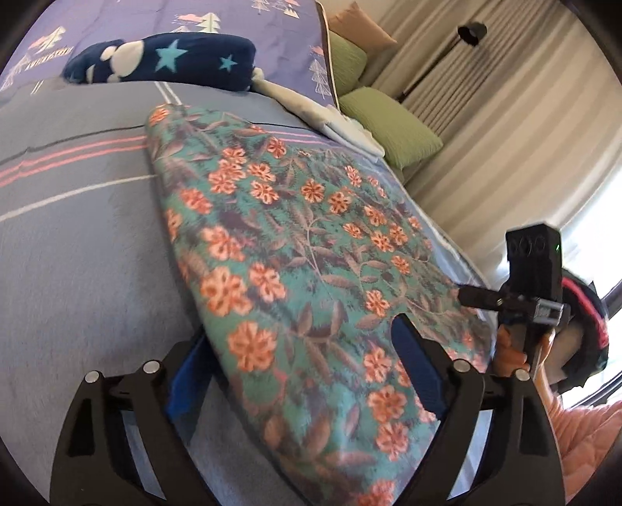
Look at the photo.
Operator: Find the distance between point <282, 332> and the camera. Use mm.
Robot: Looks like 93mm.
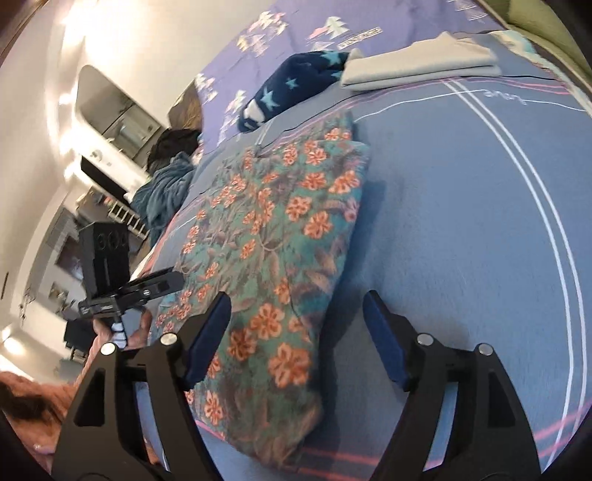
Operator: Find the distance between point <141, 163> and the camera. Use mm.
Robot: Looks like 3010mm.
